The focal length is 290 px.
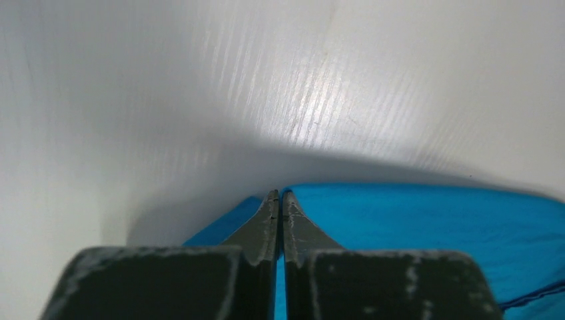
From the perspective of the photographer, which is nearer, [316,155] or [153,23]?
[153,23]

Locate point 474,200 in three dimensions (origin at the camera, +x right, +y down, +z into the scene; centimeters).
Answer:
(14.7, 3.1, 22.0)

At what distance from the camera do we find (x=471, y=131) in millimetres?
191

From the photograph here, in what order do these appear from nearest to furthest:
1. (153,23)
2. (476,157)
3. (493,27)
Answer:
(153,23), (493,27), (476,157)

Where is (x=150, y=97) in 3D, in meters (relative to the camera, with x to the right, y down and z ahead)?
(-0.062, -0.029, 0.131)

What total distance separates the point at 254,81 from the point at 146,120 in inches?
2.17

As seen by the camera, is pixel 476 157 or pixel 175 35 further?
pixel 476 157

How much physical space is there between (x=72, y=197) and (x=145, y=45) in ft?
0.291

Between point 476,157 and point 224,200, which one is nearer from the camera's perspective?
point 224,200

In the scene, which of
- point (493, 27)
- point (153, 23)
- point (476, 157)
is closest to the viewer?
point (153, 23)

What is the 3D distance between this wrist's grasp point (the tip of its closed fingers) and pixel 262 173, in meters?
0.025

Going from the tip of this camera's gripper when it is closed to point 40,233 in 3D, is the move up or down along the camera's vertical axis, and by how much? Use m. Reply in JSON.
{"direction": "down", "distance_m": 0.021}

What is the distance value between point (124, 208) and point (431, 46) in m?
0.189

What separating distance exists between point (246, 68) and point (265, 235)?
0.271ft

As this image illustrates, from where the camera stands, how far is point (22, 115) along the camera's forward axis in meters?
0.123

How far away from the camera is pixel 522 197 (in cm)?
24.0

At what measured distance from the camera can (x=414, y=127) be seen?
0.178m

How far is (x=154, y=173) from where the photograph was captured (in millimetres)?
151

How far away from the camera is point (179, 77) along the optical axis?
0.427ft

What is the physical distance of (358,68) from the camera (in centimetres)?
14.9

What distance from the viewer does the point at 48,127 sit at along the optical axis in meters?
0.127

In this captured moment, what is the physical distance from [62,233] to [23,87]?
0.267 ft

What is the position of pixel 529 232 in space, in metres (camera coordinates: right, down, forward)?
(0.232, 0.068, 0.269)

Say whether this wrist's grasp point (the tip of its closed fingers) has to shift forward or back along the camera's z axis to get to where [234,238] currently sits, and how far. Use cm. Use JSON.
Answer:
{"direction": "back", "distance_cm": 6.4}

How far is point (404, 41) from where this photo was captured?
14.7cm

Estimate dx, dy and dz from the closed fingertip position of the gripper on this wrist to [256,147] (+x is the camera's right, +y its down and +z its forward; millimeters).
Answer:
(-14, -26, 9)

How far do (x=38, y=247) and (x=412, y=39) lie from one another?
232 millimetres
